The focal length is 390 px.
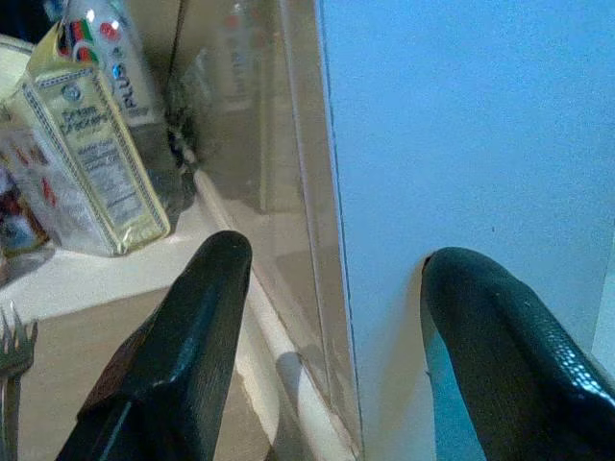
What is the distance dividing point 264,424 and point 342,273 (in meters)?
0.11

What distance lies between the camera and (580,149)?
10.8 centimetres

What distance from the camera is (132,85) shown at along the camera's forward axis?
0.45 meters

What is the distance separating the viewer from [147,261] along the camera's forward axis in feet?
1.27

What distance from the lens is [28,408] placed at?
0.692 feet

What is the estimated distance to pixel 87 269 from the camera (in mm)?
392

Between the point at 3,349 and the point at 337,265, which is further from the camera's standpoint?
the point at 3,349

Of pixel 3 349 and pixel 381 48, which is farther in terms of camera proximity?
pixel 3 349

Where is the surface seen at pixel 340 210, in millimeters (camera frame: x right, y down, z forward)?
(7, -4, 91)

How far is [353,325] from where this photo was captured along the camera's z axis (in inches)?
4.01

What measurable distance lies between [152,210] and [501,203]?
1.320ft

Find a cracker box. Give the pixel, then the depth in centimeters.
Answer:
[92, 155], 38.0 centimeters

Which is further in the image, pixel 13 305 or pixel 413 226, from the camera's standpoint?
pixel 13 305

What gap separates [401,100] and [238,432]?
0.526 feet

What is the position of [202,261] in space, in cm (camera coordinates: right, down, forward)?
(-2.5, 0.8, 9.0)

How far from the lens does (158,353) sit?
61 mm

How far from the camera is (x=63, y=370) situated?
0.781 ft

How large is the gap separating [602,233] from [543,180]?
3.2 cm
